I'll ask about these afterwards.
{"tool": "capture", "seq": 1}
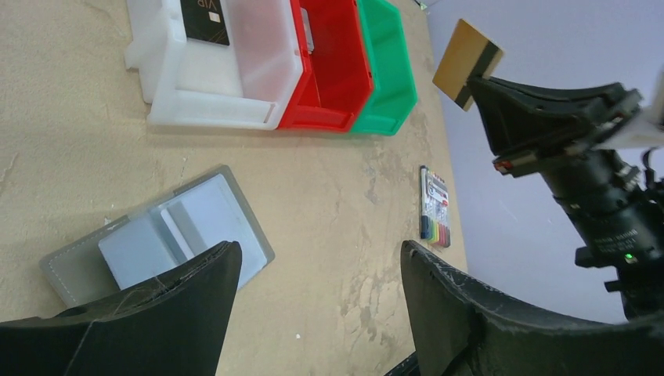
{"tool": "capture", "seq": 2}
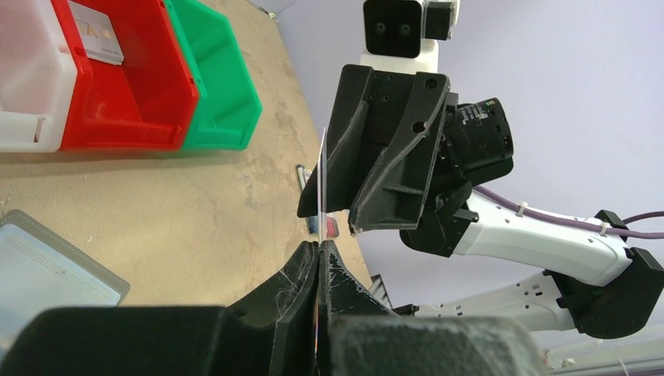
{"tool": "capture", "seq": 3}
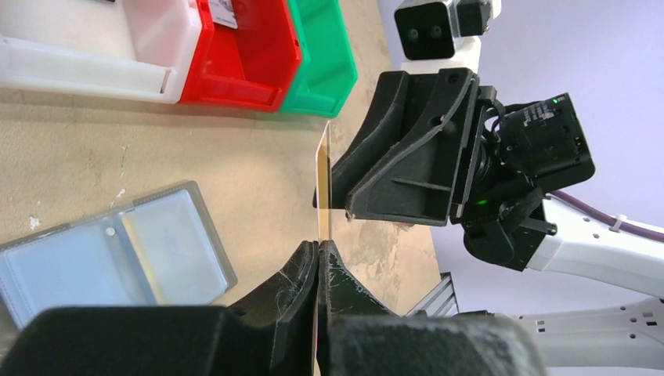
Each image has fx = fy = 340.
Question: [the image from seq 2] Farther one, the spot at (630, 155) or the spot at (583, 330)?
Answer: The spot at (630, 155)

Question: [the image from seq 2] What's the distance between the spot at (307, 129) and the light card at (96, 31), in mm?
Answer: 479 mm

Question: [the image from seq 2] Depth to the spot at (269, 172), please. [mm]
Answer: 573 mm

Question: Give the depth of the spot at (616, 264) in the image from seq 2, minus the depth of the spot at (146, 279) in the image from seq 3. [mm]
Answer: 99 mm

